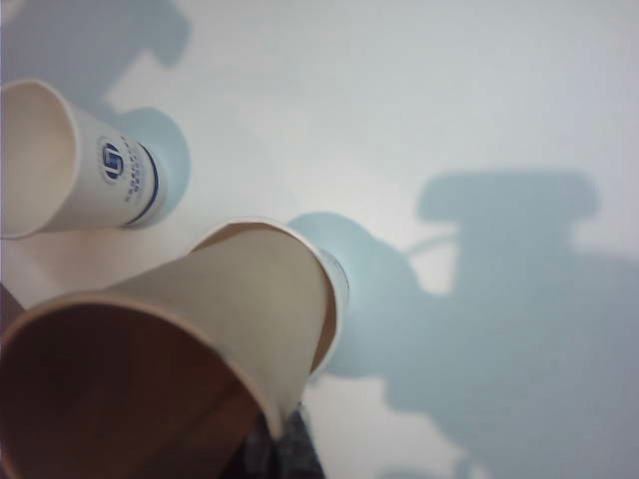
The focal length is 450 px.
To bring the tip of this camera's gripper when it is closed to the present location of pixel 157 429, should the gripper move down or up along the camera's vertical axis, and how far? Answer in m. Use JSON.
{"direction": "down", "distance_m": 0.019}

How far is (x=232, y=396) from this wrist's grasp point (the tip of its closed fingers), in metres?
0.068

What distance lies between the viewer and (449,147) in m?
0.249

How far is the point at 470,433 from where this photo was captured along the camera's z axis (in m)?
0.240

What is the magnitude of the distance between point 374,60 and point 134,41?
0.159 metres

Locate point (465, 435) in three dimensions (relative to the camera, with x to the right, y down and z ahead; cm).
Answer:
(7.4, 10.4, 24.1)

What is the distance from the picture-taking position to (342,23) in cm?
26.6

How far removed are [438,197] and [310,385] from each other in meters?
0.129

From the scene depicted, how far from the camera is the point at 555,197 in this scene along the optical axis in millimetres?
236

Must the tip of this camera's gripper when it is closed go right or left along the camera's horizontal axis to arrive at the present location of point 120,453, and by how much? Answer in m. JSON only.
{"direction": "left", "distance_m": 0.046}

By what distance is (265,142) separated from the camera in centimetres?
27.3

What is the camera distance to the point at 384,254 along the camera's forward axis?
25.4cm

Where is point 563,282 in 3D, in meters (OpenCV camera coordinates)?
(0.122, 0.023, 0.233)

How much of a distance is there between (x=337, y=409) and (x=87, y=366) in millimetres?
164

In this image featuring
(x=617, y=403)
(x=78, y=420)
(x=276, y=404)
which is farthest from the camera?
(x=617, y=403)

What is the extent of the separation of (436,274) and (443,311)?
20 mm

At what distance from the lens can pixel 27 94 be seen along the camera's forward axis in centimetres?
21.6

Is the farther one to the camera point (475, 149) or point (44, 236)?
point (44, 236)

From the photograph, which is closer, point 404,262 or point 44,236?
point 404,262

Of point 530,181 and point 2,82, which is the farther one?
point 2,82

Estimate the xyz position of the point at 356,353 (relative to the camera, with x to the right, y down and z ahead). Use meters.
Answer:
(0.018, 0.065, 0.256)

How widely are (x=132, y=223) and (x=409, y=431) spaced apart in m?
0.202

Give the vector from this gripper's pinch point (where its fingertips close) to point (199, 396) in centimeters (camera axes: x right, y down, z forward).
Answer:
(-3.3, 1.5, 5.5)

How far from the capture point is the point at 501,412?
0.237 meters

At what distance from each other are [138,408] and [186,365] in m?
0.023

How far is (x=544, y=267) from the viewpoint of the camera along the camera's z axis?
23.6 cm

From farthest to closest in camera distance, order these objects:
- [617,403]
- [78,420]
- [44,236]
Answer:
[44,236], [617,403], [78,420]
